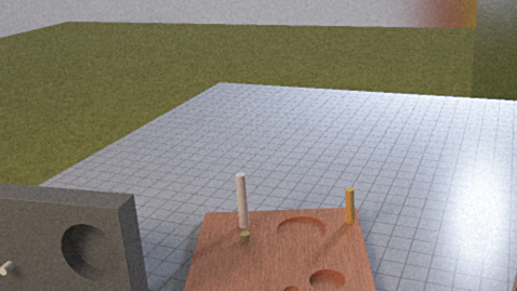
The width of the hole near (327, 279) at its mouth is 3 cm.
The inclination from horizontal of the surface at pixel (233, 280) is 0°.
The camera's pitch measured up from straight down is 68°.
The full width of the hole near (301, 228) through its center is 5 cm.
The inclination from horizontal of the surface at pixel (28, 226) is 90°.
